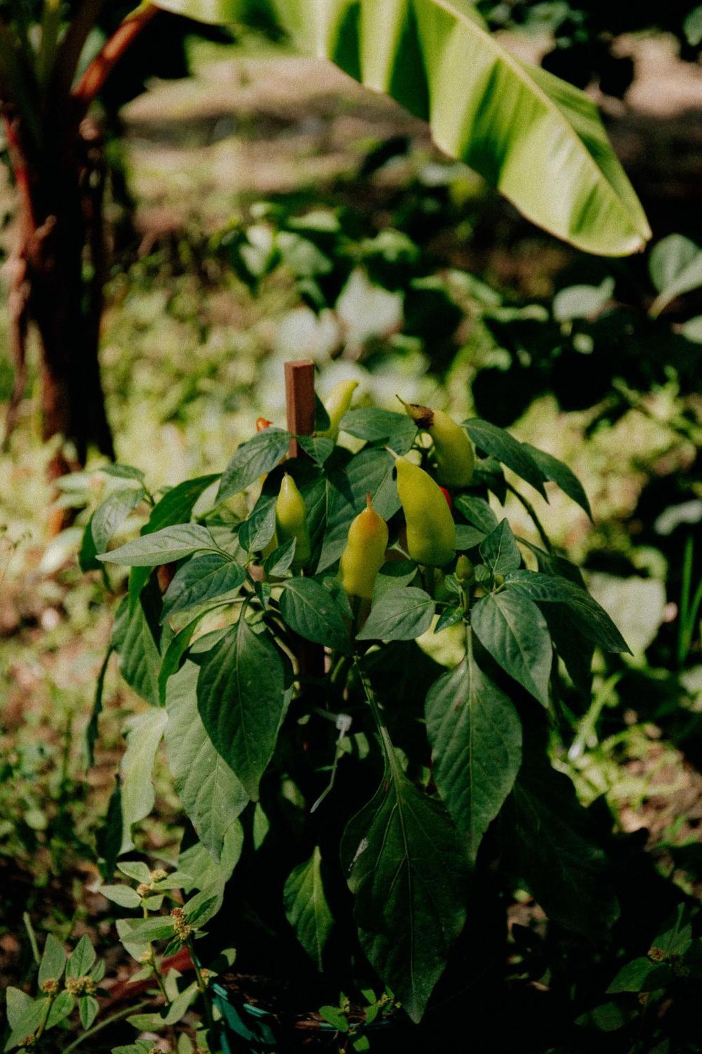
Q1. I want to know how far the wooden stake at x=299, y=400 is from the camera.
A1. 1.022 meters

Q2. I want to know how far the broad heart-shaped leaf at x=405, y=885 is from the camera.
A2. 0.936 meters

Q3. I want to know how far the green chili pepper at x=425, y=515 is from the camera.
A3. 0.942 meters

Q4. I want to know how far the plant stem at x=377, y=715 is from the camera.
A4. 0.953 meters

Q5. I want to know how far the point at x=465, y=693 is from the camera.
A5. 0.906 meters

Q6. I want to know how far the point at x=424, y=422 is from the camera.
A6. 0.994 meters

